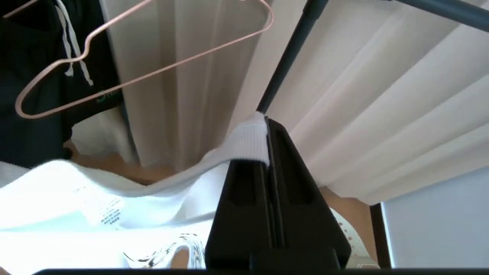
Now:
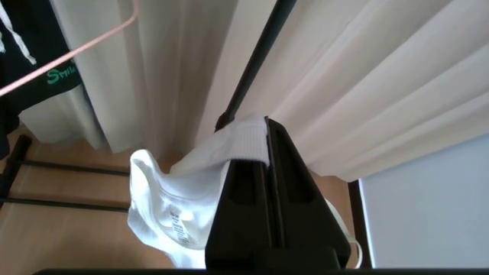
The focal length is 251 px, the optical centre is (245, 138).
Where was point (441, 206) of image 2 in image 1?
[468, 234]
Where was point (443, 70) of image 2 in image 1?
[457, 94]
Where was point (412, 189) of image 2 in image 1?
[436, 214]
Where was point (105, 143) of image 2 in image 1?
[135, 157]
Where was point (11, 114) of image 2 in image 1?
[67, 126]
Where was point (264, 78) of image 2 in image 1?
[284, 100]
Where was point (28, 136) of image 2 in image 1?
[70, 148]
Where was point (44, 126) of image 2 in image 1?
[85, 140]
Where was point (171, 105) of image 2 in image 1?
[197, 124]
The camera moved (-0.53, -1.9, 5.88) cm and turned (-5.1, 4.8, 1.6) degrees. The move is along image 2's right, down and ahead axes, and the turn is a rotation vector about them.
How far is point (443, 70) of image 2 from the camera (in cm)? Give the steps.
Same point in image 1: (457, 94)
Lens distortion: small
Without the rotation = (457, 94) rotated by (5.1, -4.8, -1.6) degrees = (425, 69)
Parallax in x = 425 - 443 = -18 px
Pixels from centre = 425 - 245 = 180 px
Depth = (focal length × move right - pixels from centre × move ahead) / parallax = (251 × (-0.53) - 180 × 5.88) / (-18) = (-133.03 - 1058.4) / (-18) = -1191.43 / (-18) = 66.2 cm
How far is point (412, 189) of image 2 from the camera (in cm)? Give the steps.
Same point in image 1: (436, 214)
Lens distortion: small
Without the rotation = (436, 214) rotated by (5.1, -4.8, -1.6) degrees = (403, 182)
Parallax in x = 403 - 412 = -9 px, too small to triangulate
Estimated depth ≈ 116.1 cm
